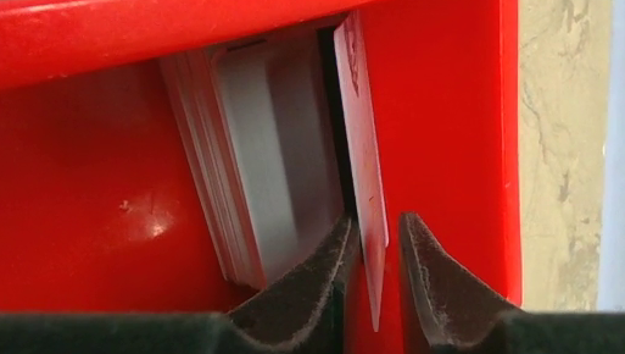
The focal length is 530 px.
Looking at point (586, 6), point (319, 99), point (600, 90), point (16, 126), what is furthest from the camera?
point (600, 90)

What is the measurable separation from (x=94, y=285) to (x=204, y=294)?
35 millimetres

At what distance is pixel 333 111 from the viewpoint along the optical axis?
0.157 metres

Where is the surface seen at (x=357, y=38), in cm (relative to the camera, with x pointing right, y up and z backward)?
(1.4, 4.2, -15.9)

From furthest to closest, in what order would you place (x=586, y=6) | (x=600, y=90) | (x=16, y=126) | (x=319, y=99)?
(x=600, y=90) → (x=586, y=6) → (x=319, y=99) → (x=16, y=126)

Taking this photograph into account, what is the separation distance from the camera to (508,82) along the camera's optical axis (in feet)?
0.465

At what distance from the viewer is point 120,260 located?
0.529 ft

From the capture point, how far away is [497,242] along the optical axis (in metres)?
0.160

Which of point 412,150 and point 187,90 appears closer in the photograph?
point 187,90

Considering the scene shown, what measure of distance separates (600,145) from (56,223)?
376 mm

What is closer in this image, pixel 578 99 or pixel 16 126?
pixel 16 126

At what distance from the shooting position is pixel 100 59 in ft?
0.240

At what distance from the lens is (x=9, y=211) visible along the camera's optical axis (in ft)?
0.463

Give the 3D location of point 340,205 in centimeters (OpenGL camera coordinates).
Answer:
(1.0, -0.9, -17.7)

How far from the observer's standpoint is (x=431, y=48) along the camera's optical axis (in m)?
0.151

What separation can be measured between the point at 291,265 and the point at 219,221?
0.086 ft

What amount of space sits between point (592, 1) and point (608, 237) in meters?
0.218

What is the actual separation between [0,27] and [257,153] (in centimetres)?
9.1

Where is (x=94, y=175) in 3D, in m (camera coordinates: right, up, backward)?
(-0.058, 0.001, -0.152)

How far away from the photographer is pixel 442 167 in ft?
0.544

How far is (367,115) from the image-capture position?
0.559 feet

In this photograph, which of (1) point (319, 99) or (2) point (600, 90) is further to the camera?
(2) point (600, 90)

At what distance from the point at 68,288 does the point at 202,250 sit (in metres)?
0.039
